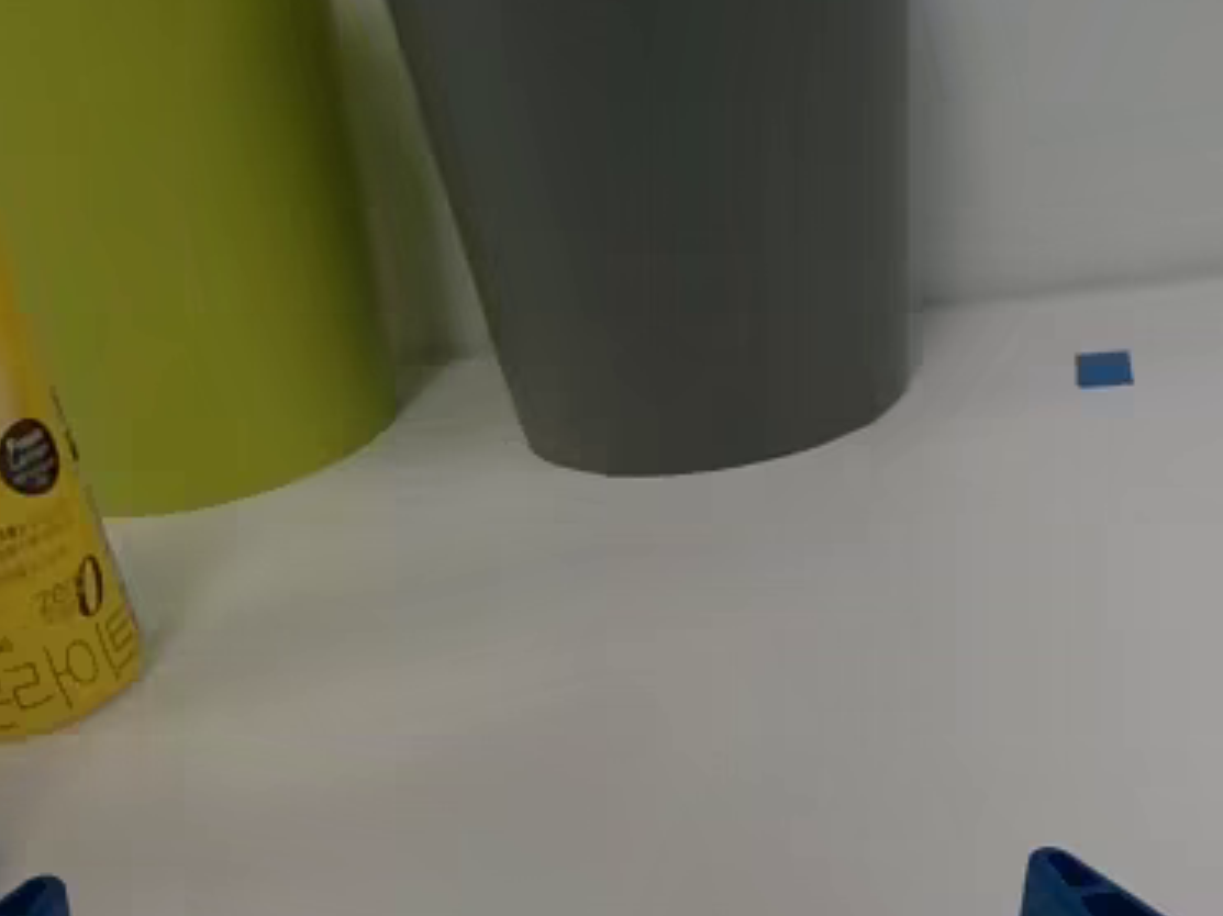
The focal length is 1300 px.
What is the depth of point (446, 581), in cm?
41.9
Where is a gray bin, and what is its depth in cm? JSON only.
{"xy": [654, 57], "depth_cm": 39.7}
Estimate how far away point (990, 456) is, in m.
0.427
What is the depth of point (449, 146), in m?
0.451
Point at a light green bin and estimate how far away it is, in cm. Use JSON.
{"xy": [159, 133], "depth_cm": 46.7}
